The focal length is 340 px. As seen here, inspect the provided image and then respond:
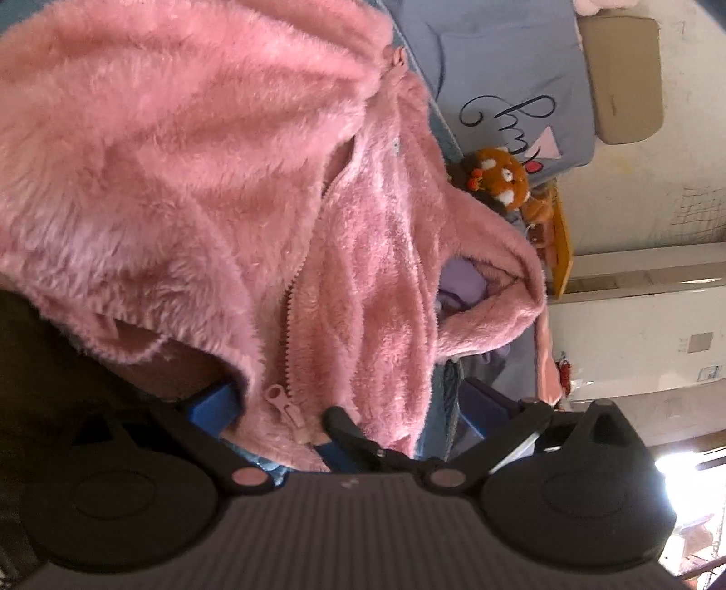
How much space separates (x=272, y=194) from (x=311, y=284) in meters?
0.060

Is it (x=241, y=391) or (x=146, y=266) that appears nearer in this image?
(x=146, y=266)

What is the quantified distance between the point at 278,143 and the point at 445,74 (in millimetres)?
581

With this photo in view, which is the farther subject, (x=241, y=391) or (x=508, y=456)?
(x=241, y=391)

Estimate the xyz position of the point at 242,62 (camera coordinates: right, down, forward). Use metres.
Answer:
(-0.062, -0.135, 0.153)

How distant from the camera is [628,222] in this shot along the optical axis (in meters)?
0.972

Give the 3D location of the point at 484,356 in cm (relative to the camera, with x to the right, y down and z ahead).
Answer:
(23.2, 10.2, 54.5)

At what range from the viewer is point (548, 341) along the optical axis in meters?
0.687

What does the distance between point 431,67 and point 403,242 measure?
472 mm

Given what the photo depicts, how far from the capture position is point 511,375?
1.839ft

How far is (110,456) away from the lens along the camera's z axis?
0.179 feet

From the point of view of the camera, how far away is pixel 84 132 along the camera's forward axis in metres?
0.061

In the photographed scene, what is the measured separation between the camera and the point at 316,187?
218 mm

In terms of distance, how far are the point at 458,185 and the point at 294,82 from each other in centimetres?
50.1

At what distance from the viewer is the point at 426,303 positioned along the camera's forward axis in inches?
14.01

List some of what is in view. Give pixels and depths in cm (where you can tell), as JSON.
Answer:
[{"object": "orange plush toy", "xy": [499, 177], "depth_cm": 62.6}, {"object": "white cabinet", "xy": [635, 345]}, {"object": "fluffy pink zip-up jacket", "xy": [190, 172], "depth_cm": 12.6}]

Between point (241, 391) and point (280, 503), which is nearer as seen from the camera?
point (280, 503)

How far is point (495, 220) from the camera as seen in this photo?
16.81 inches
